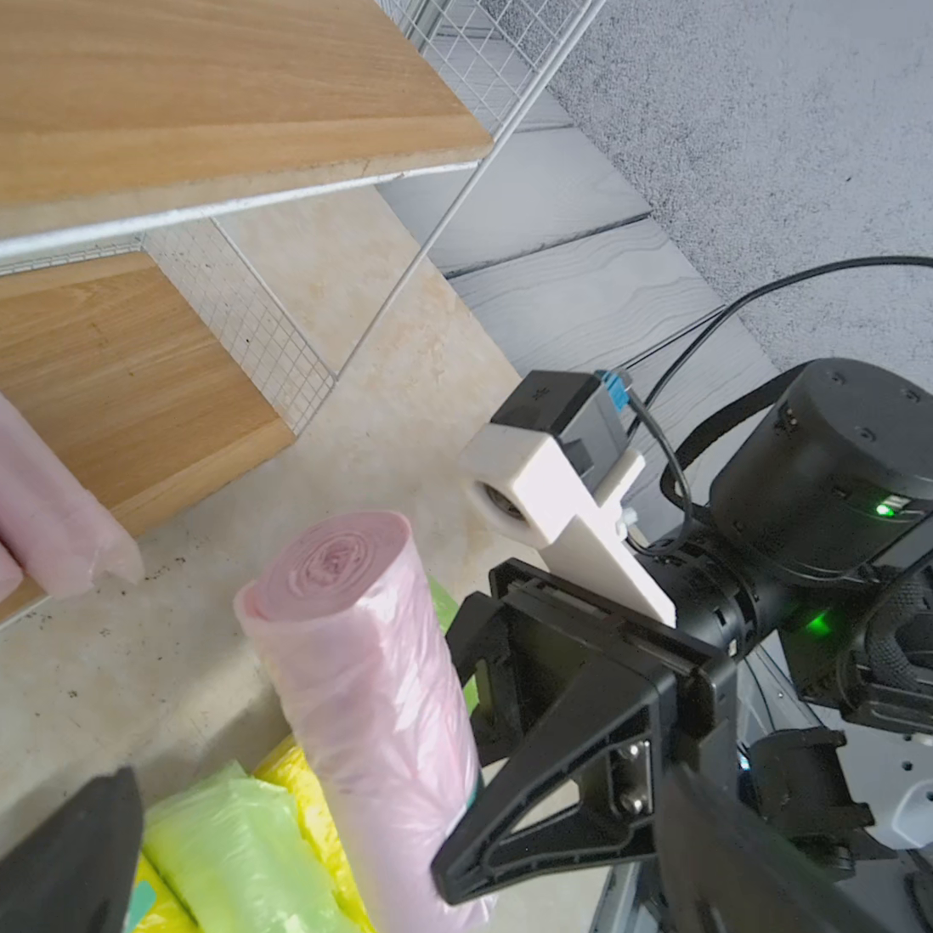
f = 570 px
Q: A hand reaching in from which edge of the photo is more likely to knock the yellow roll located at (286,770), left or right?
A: left
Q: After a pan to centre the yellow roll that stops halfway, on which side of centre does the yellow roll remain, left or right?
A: left
